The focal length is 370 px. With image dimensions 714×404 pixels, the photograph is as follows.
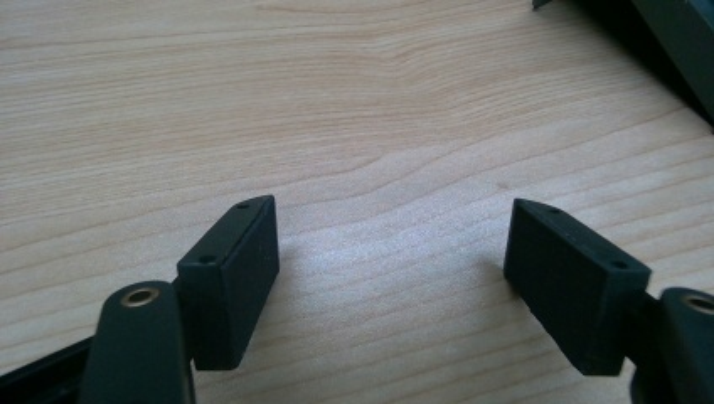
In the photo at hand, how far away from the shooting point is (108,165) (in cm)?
12.5

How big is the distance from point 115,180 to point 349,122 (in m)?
0.083

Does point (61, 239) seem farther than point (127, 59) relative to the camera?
No

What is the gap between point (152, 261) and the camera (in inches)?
4.29

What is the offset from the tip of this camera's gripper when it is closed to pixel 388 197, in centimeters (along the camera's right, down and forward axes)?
(0.1, -0.9, 0.7)

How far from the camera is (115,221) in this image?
0.378ft

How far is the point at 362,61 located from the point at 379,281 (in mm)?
93

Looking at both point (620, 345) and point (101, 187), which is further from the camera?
point (101, 187)

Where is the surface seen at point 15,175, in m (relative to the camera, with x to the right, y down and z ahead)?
(-0.115, -0.009, 0.123)

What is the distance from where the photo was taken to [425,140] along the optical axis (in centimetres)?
13.2

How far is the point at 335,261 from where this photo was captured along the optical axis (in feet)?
0.360

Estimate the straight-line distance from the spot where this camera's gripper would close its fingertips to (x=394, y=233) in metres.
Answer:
0.003

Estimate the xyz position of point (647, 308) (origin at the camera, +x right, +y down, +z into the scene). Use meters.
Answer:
(0.049, 0.018, 0.061)

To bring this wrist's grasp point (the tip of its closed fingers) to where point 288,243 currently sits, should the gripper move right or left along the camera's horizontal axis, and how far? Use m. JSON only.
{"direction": "left", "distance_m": 0.031}

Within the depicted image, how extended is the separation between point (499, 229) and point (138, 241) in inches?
4.42

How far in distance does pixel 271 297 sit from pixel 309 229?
0.023 meters

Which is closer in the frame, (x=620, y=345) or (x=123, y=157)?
(x=620, y=345)

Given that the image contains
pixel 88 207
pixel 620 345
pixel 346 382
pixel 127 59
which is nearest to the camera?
pixel 620 345

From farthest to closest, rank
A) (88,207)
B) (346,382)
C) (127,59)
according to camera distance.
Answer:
(127,59) > (88,207) > (346,382)

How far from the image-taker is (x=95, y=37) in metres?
0.156

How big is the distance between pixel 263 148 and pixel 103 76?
7.7 centimetres

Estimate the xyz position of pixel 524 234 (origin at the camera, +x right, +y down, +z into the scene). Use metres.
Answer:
(0.039, 0.008, 0.084)

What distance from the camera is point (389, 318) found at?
102 millimetres

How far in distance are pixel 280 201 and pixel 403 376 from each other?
0.210ft

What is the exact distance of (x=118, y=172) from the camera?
0.124 m

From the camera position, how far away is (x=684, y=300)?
58 mm

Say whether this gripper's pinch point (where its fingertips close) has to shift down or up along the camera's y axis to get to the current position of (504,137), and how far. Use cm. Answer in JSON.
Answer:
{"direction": "up", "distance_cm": 3.1}
